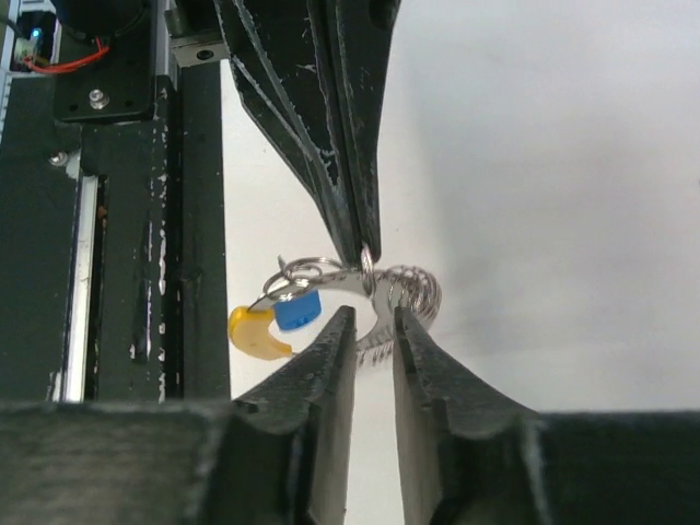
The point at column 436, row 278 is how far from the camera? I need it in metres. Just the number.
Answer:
0.33
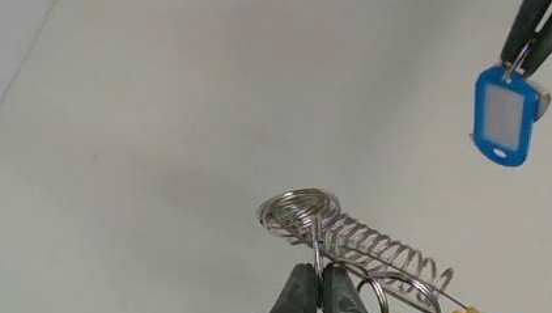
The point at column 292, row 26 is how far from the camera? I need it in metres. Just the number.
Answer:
0.55
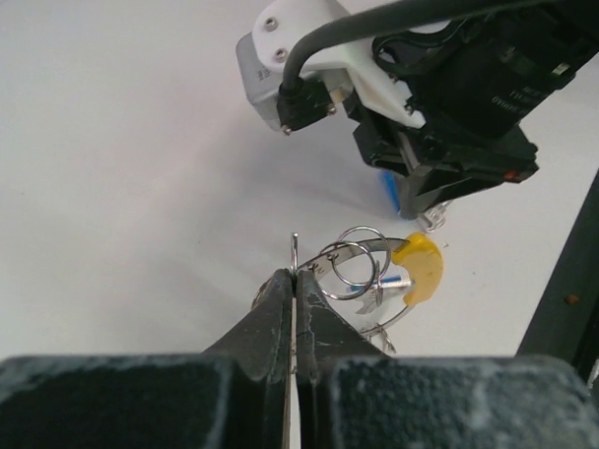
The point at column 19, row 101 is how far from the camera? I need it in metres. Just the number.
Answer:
0.45
